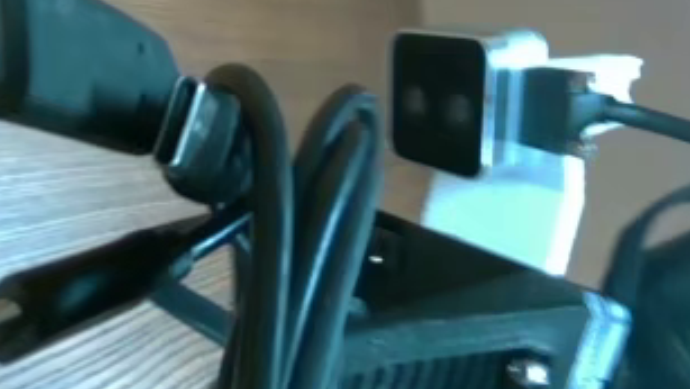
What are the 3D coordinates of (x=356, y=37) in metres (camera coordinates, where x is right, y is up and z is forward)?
(0.008, 0.152, 0.720)

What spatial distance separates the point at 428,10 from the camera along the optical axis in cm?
92.2

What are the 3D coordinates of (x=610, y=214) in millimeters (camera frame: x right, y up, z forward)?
(306, -24, 904)

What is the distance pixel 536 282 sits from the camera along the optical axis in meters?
0.179

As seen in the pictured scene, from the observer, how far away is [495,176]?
22.4 cm

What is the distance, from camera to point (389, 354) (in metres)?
0.159

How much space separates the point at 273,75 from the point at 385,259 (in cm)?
36.0

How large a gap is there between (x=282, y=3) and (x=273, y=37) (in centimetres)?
3.7

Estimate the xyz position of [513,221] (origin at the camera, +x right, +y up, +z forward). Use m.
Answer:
(0.050, -0.008, 0.228)

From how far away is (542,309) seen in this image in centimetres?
16.9

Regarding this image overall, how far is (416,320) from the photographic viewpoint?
162mm

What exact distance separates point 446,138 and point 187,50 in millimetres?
283

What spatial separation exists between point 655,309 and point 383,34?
1.891 feet

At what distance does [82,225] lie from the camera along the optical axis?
366 mm

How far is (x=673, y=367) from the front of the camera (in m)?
0.257

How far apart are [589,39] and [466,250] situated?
0.730 metres

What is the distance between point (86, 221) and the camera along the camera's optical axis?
370 mm

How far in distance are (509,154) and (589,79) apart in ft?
0.100
